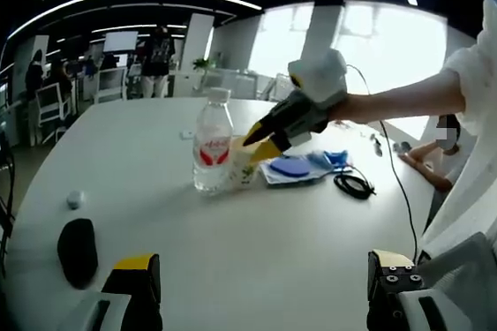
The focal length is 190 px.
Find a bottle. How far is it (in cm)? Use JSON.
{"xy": [214, 126], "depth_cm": 25.1}
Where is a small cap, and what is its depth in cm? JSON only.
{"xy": [216, 94], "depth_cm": 23.5}
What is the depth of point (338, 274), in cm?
22.7
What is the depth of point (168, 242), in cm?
21.7
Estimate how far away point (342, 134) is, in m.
0.952
